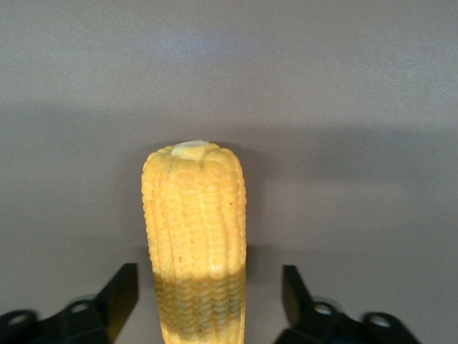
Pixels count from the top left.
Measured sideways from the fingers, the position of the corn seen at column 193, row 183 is 0.5 cm left.
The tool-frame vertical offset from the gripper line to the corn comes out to 6.0 cm up.
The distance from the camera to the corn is 11.8 cm.
